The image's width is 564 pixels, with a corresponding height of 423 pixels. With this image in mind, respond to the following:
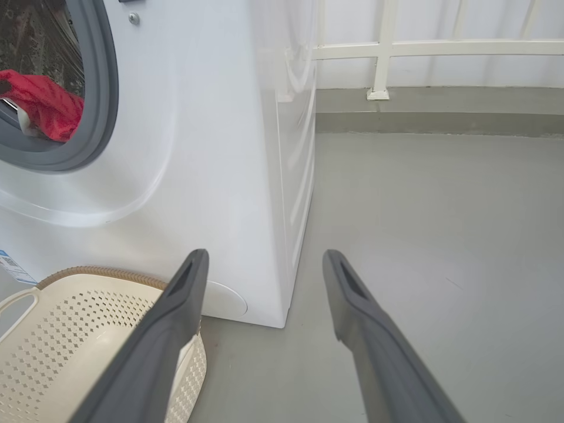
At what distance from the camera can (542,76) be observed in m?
0.91

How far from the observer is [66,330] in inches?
16.36

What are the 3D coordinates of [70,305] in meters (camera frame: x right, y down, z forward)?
(-0.333, 0.150, 0.417)

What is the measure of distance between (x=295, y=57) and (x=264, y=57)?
5.01 inches

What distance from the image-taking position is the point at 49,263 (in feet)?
1.46

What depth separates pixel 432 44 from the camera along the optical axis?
0.81m

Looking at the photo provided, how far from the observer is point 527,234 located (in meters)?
0.56

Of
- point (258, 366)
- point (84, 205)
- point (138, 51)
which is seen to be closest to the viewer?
point (138, 51)

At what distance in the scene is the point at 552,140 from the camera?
79.1cm

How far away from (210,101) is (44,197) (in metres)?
0.31

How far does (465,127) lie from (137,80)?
35.30 inches

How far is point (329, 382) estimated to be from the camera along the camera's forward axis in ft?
1.29

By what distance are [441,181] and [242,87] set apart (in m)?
0.64

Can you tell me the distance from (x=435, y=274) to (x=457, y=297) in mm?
49

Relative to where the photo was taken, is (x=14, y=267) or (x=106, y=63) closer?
(x=106, y=63)

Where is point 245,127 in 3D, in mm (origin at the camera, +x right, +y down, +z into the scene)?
(-29, -65, 220)

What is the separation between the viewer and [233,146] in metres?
0.23

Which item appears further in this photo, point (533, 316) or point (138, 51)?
point (533, 316)

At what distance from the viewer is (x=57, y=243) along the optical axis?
395 millimetres

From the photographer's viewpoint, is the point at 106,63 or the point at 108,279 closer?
the point at 106,63

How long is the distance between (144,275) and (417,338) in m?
0.41

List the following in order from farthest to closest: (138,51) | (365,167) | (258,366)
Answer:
(365,167)
(258,366)
(138,51)

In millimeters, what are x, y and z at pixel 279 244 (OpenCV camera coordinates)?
(-4, 37, 324)
